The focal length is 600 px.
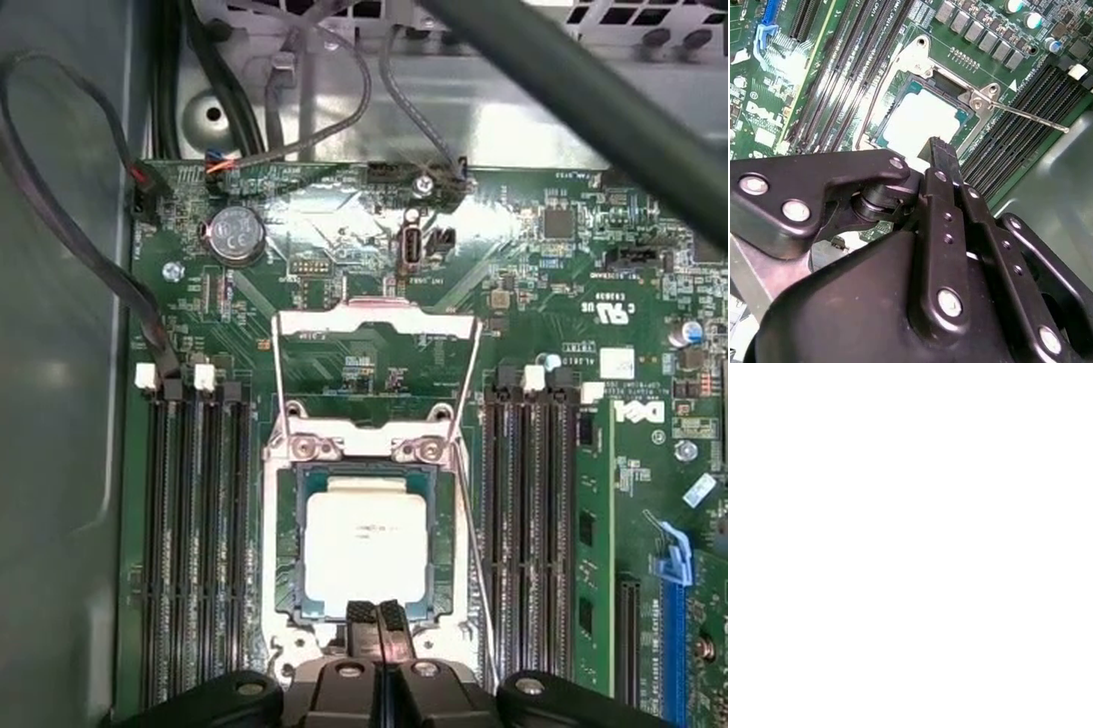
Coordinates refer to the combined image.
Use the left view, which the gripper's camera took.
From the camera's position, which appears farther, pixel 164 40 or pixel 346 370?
pixel 164 40

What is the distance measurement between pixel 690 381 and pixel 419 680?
0.174 metres

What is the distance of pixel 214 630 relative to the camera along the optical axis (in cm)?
21.5

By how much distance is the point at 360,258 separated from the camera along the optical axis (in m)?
0.228

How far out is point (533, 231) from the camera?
23.2cm

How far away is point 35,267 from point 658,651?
24.6 cm

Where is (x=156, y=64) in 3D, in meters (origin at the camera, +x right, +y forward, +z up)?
(-0.085, 0.245, 0.123)

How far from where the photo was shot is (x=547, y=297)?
0.230 metres

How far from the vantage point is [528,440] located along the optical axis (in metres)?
0.222

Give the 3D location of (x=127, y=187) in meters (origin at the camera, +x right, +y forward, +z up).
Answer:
(-0.088, 0.221, 0.066)

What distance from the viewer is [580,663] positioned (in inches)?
8.36

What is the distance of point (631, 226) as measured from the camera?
233mm

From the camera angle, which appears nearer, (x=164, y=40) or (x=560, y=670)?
(x=560, y=670)

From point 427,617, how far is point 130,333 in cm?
15.1

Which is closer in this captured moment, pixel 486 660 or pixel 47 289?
pixel 47 289

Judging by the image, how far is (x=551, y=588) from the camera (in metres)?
0.219
